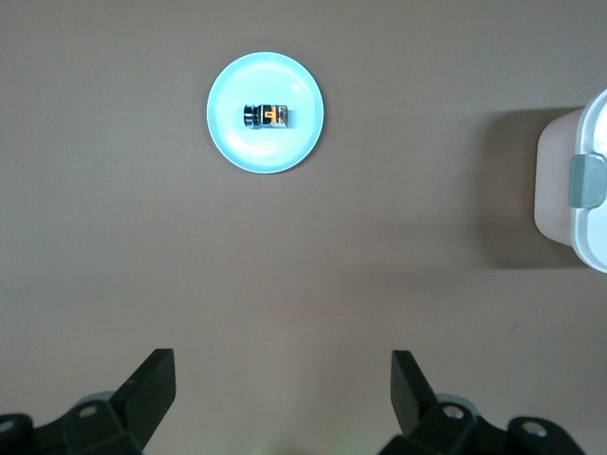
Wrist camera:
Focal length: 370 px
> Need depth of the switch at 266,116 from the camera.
56.1 cm
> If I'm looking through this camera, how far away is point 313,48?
58.0 cm
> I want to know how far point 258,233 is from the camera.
62.4 cm
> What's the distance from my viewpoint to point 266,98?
58.6 cm
